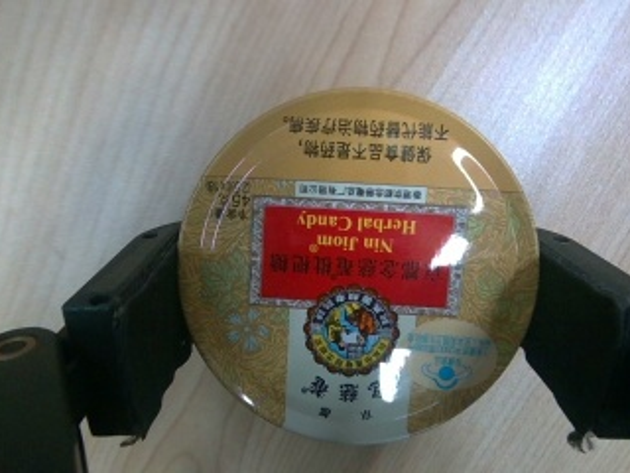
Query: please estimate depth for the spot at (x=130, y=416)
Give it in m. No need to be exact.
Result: About 0.07 meters.
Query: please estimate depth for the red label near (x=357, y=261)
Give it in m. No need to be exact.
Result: About 0.08 meters.
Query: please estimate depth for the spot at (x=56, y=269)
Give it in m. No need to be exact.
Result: About 0.13 meters.
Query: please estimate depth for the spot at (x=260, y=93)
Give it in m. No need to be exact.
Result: About 0.12 meters.
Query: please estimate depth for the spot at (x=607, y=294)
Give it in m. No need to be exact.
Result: About 0.07 meters.
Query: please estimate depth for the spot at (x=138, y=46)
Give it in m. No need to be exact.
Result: About 0.12 meters.
